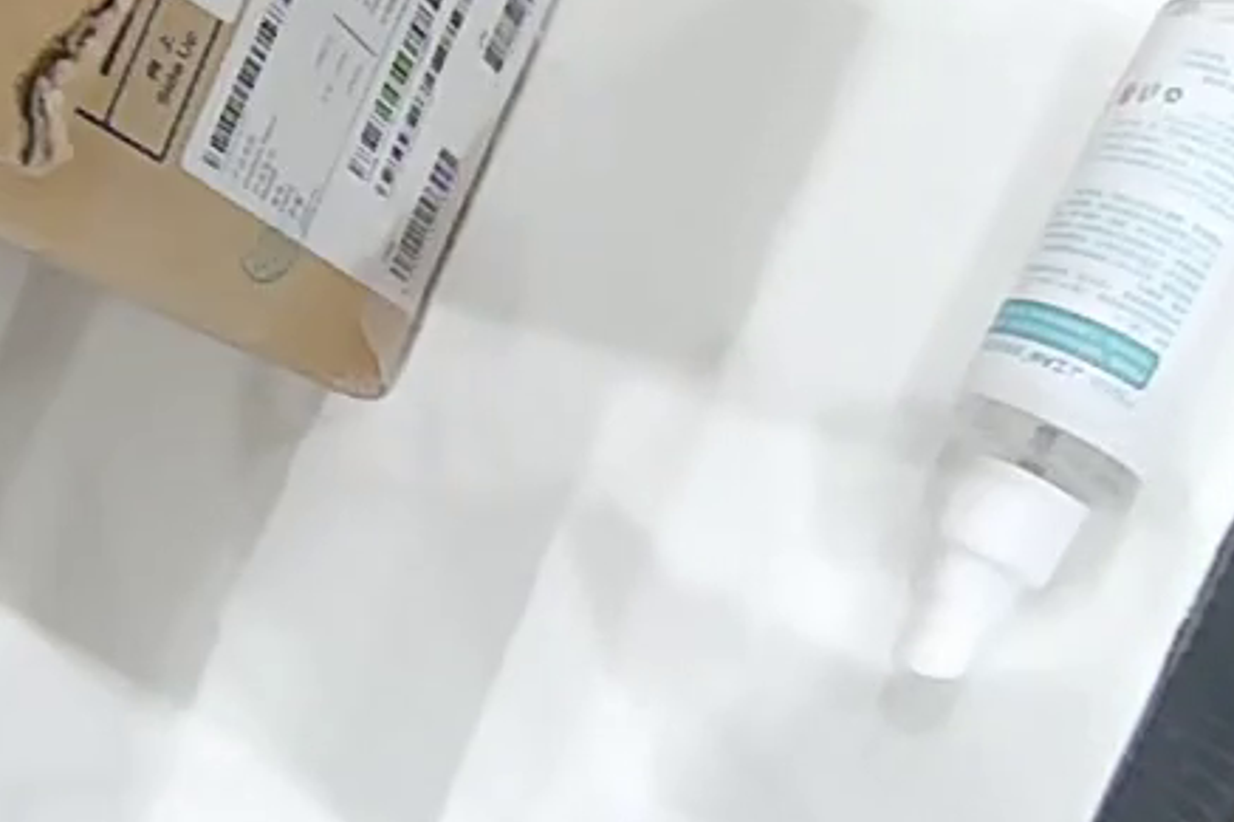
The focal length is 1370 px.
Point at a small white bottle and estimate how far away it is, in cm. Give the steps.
Position in the image: (1195, 159)
Endpoints: (1009, 294), (1174, 381)
Size in pixels = √((1174 − 1009)² + (381 − 294)²) = 187 px
Real size ≈ 3.4 cm
Depth = focal length × real size ÷ size in pixels = 1370 × 3.4 ÷ 187 = 24.9 cm
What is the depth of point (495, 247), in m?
0.346
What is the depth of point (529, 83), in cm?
35.1
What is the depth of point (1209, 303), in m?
0.255
